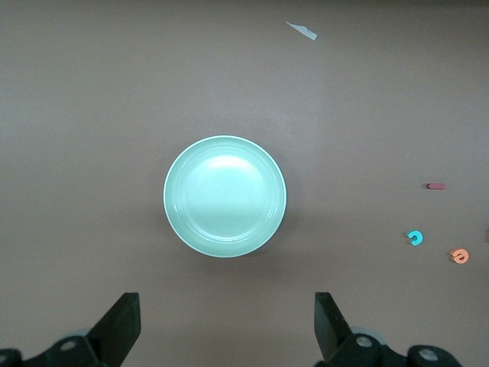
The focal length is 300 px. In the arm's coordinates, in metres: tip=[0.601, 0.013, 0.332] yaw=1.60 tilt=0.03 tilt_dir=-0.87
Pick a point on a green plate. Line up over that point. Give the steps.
Green plate: pixel (225, 195)
Going straight down, the gripper lands at: (246, 202)
Gap right in the image: about -0.036 m
Gap up in the image: about 0.011 m
Image right, in the arm's axes = (cos(yaw), sin(yaw)) = (cos(1.60), sin(1.60)) = (-0.029, 1.000)
Image up, in the arm's axes = (-sin(yaw), cos(yaw)) = (-1.000, -0.029)
Move = gap right * image right + gap up * image up = -0.036 * (-0.029, 1.000) + 0.011 * (-1.000, -0.029) = (-0.010, -0.036) m
Target = tip + move = (0.601, 0.013) + (-0.010, -0.036) = (0.591, -0.023) m
Distance to move = sqrt((-0.010)^2 + (-0.036)^2) = 0.037 m
Lined up before moving (within 0.02 m)? 0.037 >= 0.02, so no
